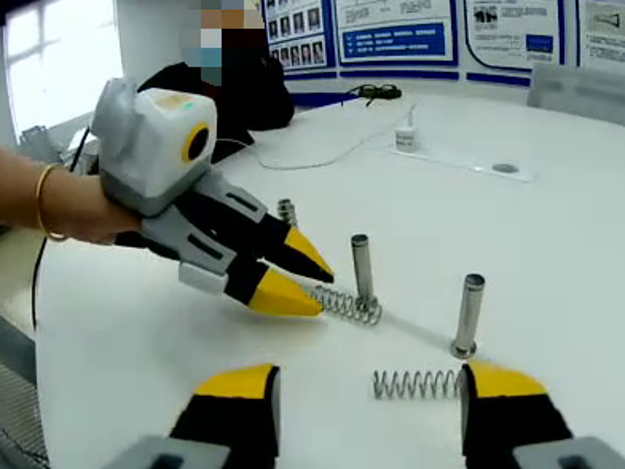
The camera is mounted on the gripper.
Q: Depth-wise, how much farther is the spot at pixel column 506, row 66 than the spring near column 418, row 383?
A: by 151.4 cm
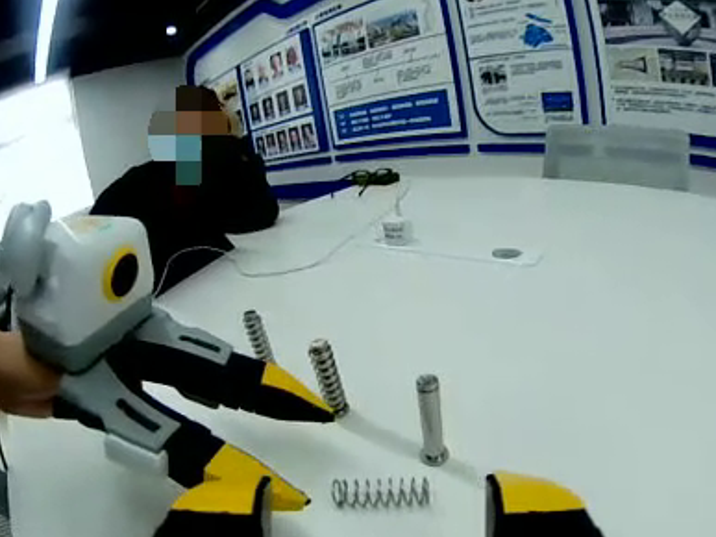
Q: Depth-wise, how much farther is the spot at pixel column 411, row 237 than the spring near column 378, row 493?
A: by 40.5 cm
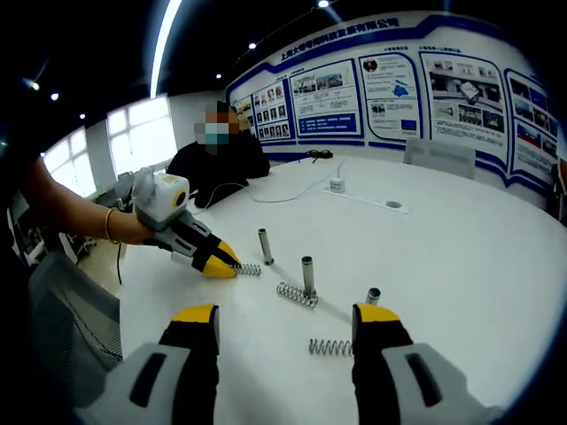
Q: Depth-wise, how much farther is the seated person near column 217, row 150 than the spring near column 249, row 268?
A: by 34.9 cm
